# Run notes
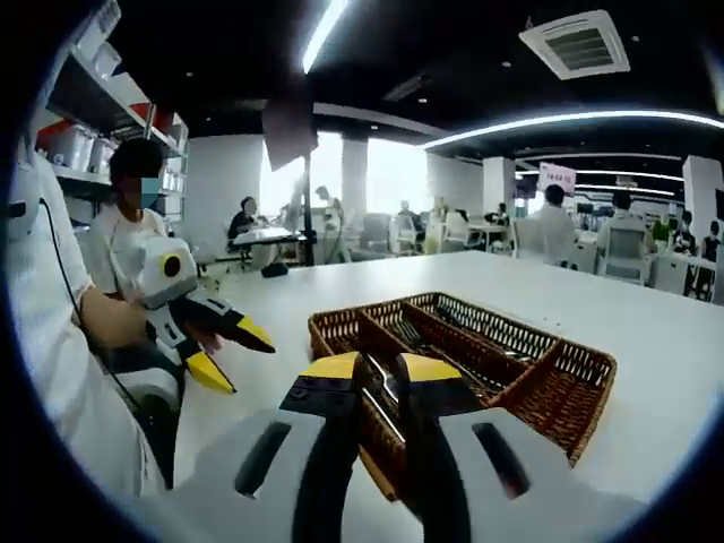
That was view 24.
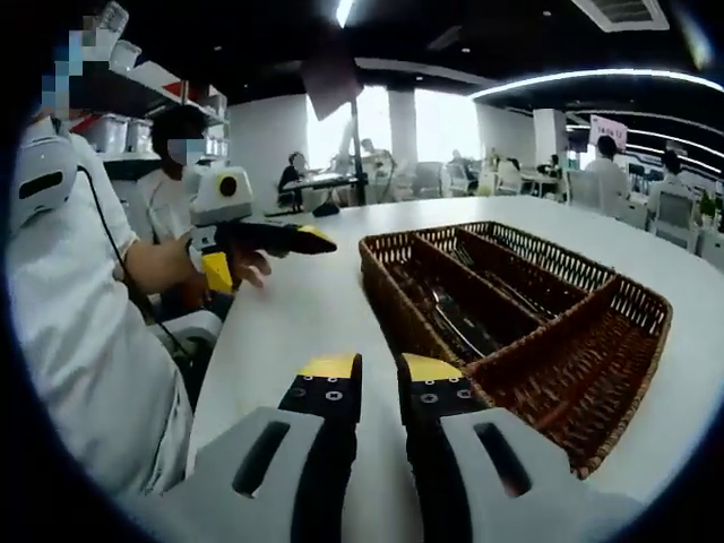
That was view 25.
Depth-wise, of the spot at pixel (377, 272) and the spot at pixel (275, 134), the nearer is the spot at pixel (377, 272).
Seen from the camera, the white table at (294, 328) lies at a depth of 0.23 m.
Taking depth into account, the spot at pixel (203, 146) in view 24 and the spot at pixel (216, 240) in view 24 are 1.74 m apart.
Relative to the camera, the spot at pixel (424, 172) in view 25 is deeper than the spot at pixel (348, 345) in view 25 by 3.16 m.
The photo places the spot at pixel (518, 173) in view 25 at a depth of 3.02 m.
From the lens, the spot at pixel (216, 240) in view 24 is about 3.38 m away.
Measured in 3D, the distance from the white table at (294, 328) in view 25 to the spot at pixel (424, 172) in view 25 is 3.49 m.
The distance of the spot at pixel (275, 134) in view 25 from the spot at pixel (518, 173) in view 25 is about 3.99 m.
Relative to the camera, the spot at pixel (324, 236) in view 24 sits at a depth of 2.68 m.
